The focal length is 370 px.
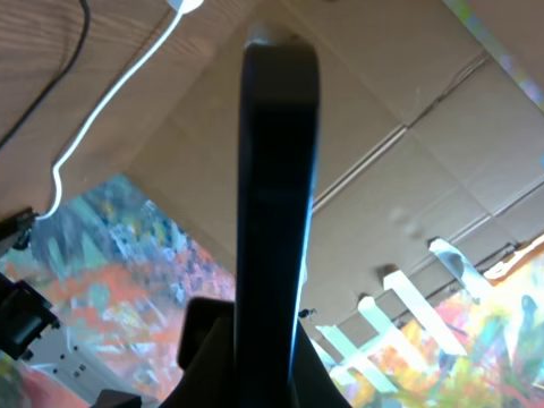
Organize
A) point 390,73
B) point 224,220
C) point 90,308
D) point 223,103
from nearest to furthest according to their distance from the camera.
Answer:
1. point 390,73
2. point 223,103
3. point 224,220
4. point 90,308

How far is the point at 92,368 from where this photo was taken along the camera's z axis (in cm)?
46.5

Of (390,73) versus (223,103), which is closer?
(390,73)

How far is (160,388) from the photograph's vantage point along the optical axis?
4.074 feet

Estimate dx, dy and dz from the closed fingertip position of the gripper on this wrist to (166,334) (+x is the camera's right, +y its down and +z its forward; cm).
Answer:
(-33.9, 39.4, 108.1)

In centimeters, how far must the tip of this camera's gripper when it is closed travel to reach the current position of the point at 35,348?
47.7

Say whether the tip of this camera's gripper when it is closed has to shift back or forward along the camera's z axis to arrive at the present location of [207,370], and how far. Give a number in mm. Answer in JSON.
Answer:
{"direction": "back", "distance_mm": 29}

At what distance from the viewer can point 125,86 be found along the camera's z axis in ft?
1.797

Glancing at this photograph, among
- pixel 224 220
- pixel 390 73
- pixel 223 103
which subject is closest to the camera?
pixel 390 73

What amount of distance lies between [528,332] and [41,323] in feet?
3.803

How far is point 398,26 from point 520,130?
0.360 meters

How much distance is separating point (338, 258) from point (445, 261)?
27.2cm

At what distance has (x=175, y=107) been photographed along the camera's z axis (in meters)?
0.920

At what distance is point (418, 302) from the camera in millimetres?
1043

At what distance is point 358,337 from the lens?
1108mm

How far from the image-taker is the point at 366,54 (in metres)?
0.842

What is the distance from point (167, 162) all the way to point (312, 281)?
20.62 inches

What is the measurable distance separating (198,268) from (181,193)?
0.770 ft

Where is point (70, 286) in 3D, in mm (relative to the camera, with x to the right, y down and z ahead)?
(-657, 268, 1145)

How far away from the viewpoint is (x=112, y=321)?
1171 mm

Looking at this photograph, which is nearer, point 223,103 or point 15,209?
point 15,209

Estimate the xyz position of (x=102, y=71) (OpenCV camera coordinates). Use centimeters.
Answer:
(-21.6, -16.9, 45.1)

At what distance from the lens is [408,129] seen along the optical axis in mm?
888

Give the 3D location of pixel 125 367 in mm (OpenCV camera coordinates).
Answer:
(-507, 566, 1225)

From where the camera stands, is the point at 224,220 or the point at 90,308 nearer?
the point at 224,220

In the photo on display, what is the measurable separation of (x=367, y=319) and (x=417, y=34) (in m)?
0.746

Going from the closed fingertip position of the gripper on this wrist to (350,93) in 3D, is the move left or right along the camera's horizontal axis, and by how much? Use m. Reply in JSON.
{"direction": "right", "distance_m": 0.190}
